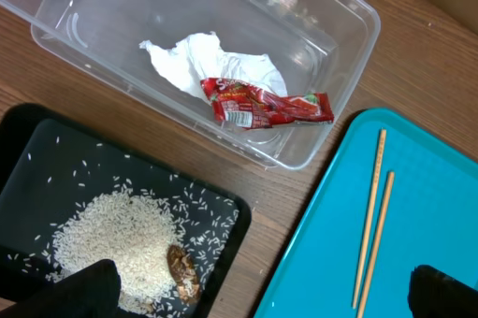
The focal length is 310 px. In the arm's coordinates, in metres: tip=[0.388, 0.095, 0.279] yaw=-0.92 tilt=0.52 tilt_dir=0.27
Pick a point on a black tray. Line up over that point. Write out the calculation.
Black tray: at (16, 202)
Where the gripper would land: (217, 200)
Offset right in the picture ≈ -0.216 m
Offset up in the picture ≈ -0.001 m
Picture right, in the arm's axes = (cos(yaw), sin(yaw)) = (cos(-0.92), sin(-0.92)) = (0.606, -0.796)
Picture up, in the arm's axes = (-sin(yaw), cos(yaw)) = (0.796, 0.606)
Move = offset right × picture right + offset up × picture up = -0.216 × (0.606, -0.796) + (-0.001) × (0.796, 0.606) = (-0.132, 0.171) m
New position = tip + move = (0.388, 0.095) + (-0.132, 0.171) = (0.256, 0.266) m
Distance to move = √((-0.132)² + 0.171²) = 0.216 m
Lined up already (within 0.02 m)? 0.216 ≥ 0.02, so no
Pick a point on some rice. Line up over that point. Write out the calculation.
Rice: at (122, 230)
Where the gripper would land: (217, 200)
Offset right in the picture ≈ -0.107 m
Offset up in the picture ≈ -0.034 m
Picture right, in the arm's axes = (cos(yaw), sin(yaw)) = (cos(-0.92), sin(-0.92)) = (0.606, -0.796)
Picture up, in the arm's axes = (-sin(yaw), cos(yaw)) = (0.796, 0.606)
Move = offset right × picture right + offset up × picture up = -0.107 × (0.606, -0.796) + (-0.034) × (0.796, 0.606) = (-0.092, 0.065) m
New position = tip + move = (0.388, 0.095) + (-0.092, 0.065) = (0.296, 0.160) m
Distance to move = √((-0.092)² + 0.065²) = 0.113 m
Lined up already (within 0.02 m)? 0.113 ≥ 0.02, so no
